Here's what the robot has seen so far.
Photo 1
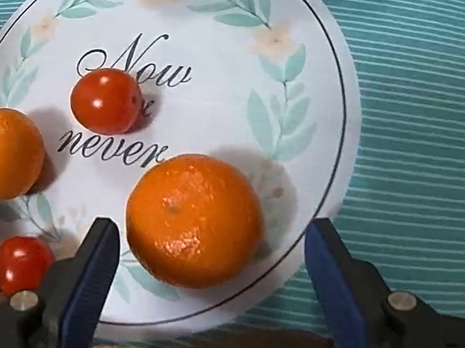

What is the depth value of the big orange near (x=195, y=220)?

11 cm

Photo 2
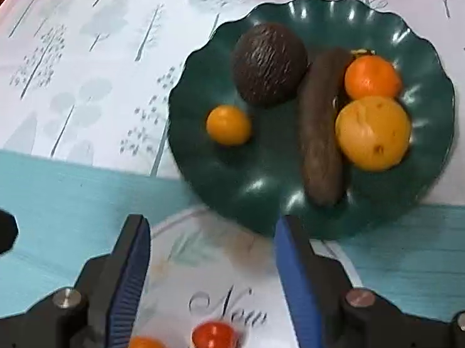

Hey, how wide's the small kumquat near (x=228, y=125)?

4 cm

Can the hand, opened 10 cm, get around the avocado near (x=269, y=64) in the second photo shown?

yep

